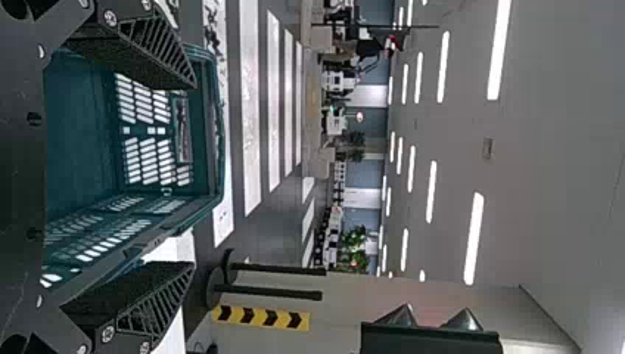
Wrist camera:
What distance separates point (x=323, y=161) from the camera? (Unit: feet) Roughly 22.6 feet
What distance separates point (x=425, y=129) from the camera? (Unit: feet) Roughly 23.4 feet
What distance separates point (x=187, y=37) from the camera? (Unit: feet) Roughly 6.7 feet
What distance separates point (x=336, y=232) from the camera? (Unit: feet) Roughly 34.5 feet
